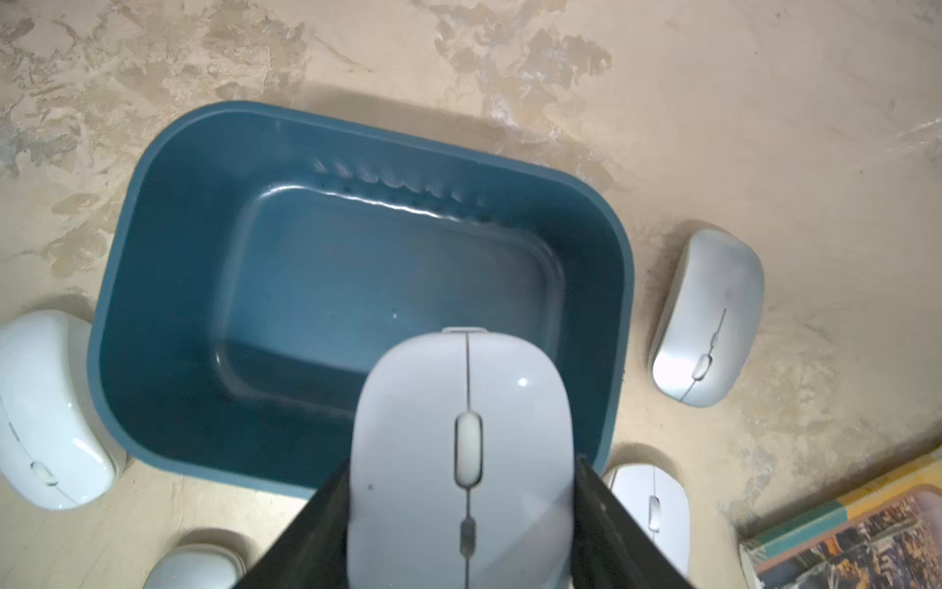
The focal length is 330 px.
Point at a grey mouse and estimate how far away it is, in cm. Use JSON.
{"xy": [708, 326], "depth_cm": 21.0}
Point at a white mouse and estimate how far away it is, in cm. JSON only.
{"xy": [462, 457], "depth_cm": 7.3}
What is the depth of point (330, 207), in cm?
22.2
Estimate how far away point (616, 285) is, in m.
0.172
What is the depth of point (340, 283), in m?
0.219
